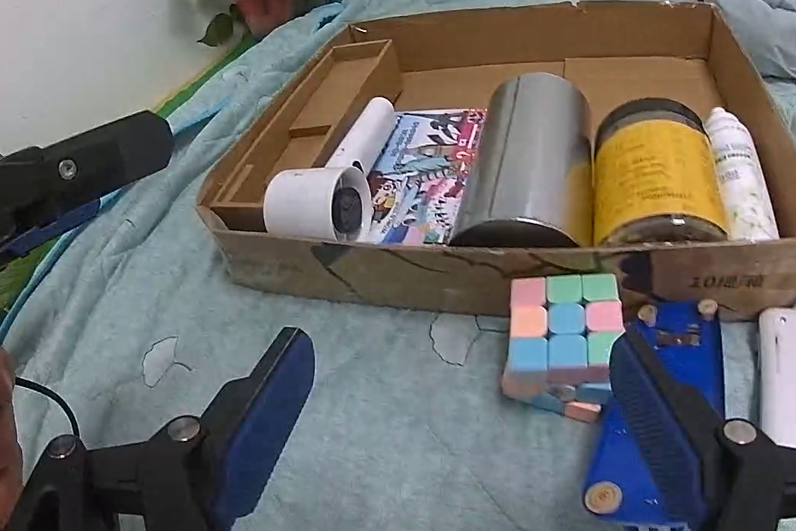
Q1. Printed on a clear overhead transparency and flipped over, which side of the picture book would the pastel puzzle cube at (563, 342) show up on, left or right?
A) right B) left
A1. B

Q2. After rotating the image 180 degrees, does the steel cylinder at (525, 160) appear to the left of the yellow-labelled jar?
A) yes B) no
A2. B

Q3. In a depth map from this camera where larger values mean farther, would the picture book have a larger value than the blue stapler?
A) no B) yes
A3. B

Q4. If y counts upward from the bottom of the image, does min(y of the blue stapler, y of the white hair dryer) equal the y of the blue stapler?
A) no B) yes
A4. B

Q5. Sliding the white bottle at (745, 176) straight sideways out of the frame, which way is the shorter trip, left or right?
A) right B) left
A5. A

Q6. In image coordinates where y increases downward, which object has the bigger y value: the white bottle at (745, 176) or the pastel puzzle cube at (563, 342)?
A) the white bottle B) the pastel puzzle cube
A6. B

